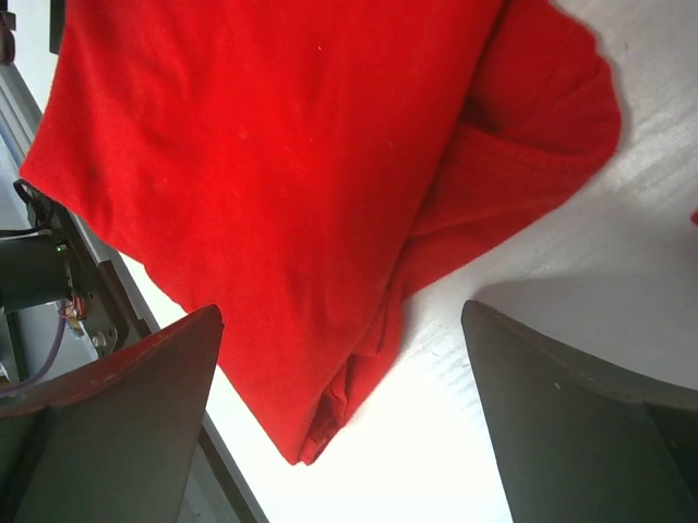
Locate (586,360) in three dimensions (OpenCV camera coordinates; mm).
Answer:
(52, 20, 93)

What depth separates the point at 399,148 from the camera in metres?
0.13

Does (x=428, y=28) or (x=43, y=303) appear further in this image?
(x=43, y=303)

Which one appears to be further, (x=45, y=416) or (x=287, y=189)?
(x=287, y=189)

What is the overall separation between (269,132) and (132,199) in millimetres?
100

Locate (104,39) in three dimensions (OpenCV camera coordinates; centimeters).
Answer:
(-11.7, -10.8, 20.0)

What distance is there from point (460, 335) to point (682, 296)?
6.5cm

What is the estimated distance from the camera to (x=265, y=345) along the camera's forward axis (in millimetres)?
186

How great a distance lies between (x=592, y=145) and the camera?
111 mm

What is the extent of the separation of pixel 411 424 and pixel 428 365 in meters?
0.03

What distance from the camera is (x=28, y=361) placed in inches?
26.44

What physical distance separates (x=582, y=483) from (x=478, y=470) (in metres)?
0.09

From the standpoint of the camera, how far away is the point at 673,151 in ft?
0.34

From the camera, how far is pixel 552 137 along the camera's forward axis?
115 mm

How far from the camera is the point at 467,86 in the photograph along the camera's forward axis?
11.8 centimetres

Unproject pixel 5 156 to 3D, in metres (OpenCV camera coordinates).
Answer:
(-0.385, -0.124, 0.471)

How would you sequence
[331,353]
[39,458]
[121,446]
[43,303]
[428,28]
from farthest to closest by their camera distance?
[43,303]
[331,353]
[428,28]
[121,446]
[39,458]

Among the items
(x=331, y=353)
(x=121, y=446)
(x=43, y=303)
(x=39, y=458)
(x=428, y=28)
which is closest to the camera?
(x=39, y=458)

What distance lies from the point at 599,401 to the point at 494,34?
0.10 meters

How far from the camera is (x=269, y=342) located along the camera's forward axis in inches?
7.22

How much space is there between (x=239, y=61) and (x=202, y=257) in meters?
0.09

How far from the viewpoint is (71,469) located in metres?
0.07

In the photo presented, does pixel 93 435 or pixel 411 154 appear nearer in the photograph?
pixel 93 435
